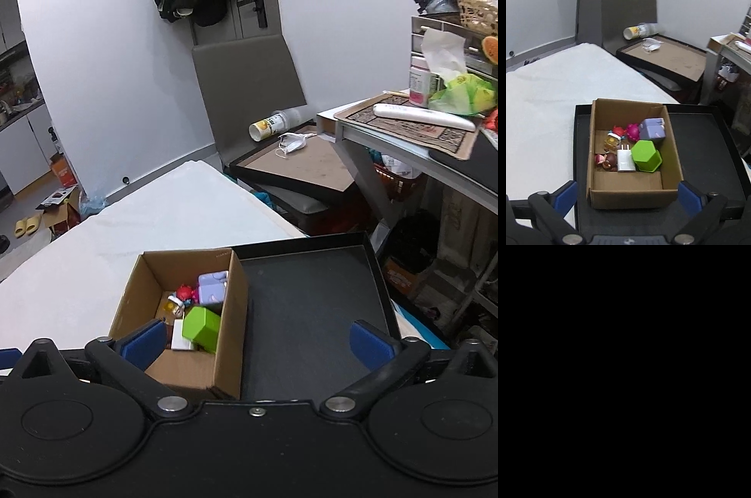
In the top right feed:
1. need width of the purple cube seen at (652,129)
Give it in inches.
2.0 inches
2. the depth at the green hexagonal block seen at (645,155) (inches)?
14.3 inches
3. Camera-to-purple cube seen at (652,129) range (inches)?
14.9 inches
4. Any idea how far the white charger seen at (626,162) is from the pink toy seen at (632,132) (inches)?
2.9 inches
